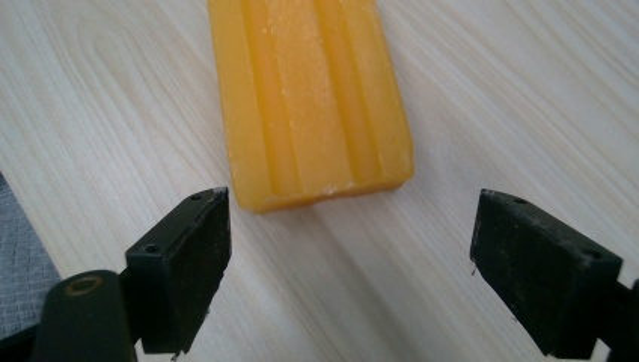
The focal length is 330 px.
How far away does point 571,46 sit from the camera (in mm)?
164

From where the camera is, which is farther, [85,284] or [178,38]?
[178,38]

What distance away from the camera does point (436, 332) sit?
0.460ft

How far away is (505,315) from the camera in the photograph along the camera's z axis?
5.58 inches

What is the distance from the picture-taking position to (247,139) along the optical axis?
12.6 centimetres

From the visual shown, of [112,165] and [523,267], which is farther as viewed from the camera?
[112,165]

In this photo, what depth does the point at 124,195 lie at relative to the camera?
0.152m

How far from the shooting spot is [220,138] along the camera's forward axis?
15.7 centimetres

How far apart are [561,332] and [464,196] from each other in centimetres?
9.0

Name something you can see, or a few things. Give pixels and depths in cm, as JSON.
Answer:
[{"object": "block", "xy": [309, 98], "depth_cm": 12.9}]

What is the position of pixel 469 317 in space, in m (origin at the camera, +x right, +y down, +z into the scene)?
(0.066, 0.059, 0.141)

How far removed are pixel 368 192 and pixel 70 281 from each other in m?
0.106

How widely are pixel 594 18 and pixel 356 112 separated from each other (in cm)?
14.3

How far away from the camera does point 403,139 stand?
126 millimetres

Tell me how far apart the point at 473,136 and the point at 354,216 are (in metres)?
0.069

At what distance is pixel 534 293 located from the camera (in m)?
0.073

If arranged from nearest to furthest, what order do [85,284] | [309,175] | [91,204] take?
[85,284]
[309,175]
[91,204]

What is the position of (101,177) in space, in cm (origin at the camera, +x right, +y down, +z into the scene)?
(-10.3, -0.2, 15.4)
